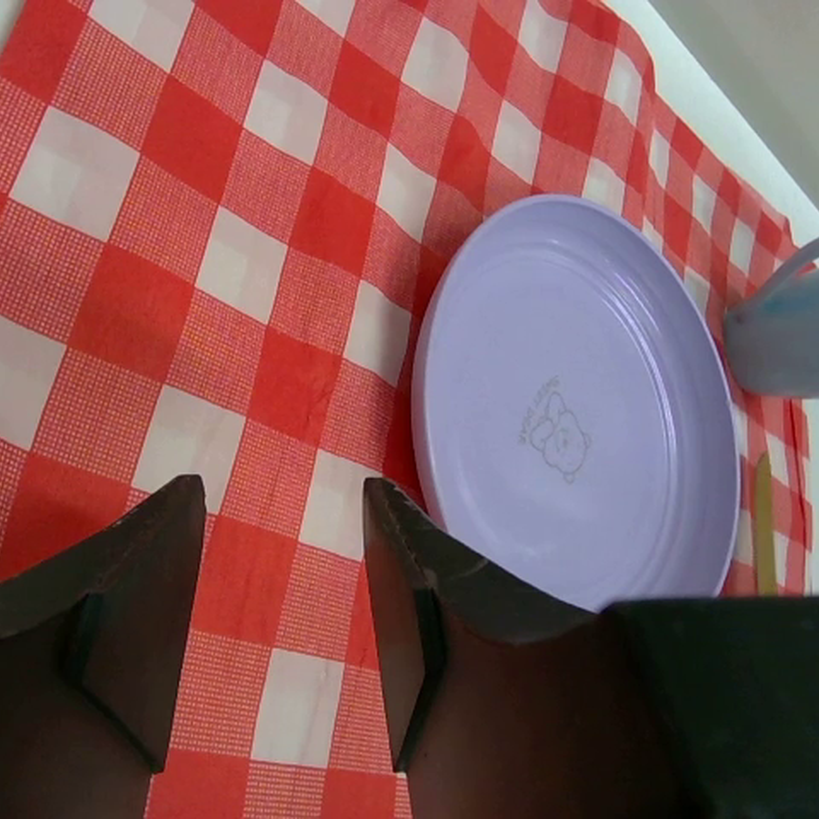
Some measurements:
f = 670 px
Suppose the cloth at pixel (x=205, y=205) moved straight down the image without any sideways drift. Would it end up in the left half of the frame? Answer: yes
Want the plate at pixel (x=577, y=456) farther from the image centre? Push it from which side, right or left? Answer: left
If the image were mistakenly rotated 180 degrees, which side of centre would the cloth at pixel (x=205, y=205) land on, left or right? Answer: right
If you stood where the camera is, facing the same way, which way, left or right, would you turn your head to look straight at the plate at pixel (x=577, y=456)? Answer: right
